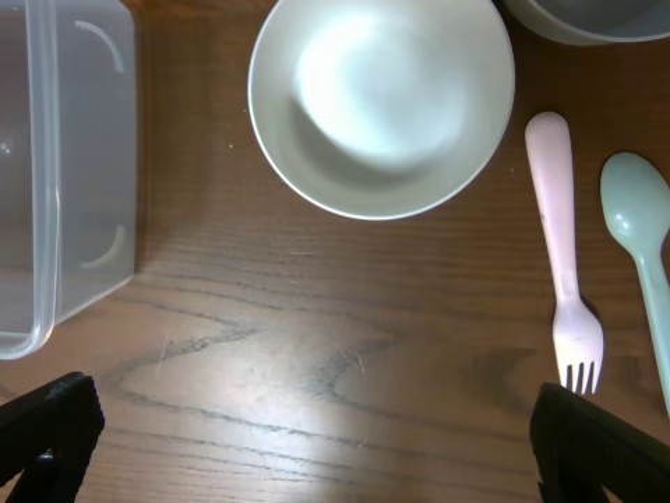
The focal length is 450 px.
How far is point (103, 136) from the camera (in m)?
0.243
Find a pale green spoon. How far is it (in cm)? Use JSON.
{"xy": [637, 196], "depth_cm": 23.2}
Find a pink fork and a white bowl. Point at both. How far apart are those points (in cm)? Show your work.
Pink fork: pixel (578, 334), depth: about 24.8 cm
White bowl: pixel (383, 77), depth: about 24.4 cm
Offset in the image plane: about 17.7 cm
Depth offset = 24.8 - 24.4 = 0.4 cm
Straight-line distance = sqrt(offset in the image plane^2 + depth offset^2) = sqrt(17.7^2 + 0.4^2) = 17.7 cm
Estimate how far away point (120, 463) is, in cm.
30.0
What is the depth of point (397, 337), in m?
0.266
